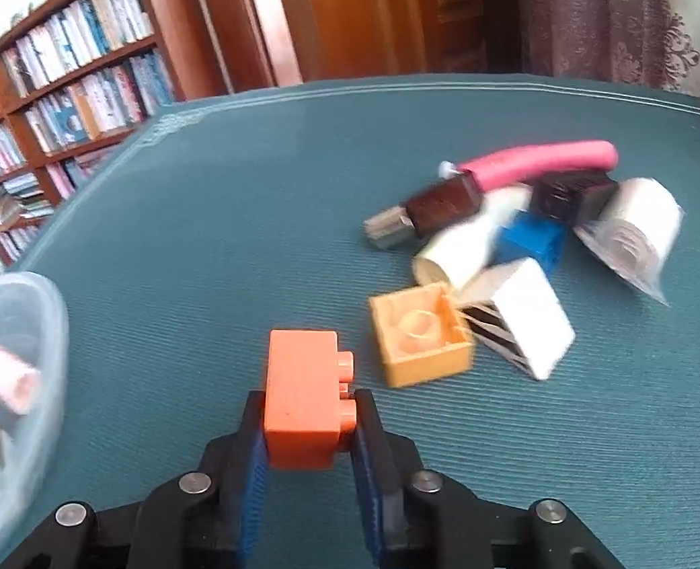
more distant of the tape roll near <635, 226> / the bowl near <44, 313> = the bowl
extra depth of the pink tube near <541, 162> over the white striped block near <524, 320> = 0.056 meters
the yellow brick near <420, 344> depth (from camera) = 0.147 meters
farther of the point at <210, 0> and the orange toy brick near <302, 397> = the point at <210, 0>
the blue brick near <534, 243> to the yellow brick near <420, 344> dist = 0.064 meters
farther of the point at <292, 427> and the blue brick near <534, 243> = the blue brick near <534, 243>
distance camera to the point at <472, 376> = 0.155 meters
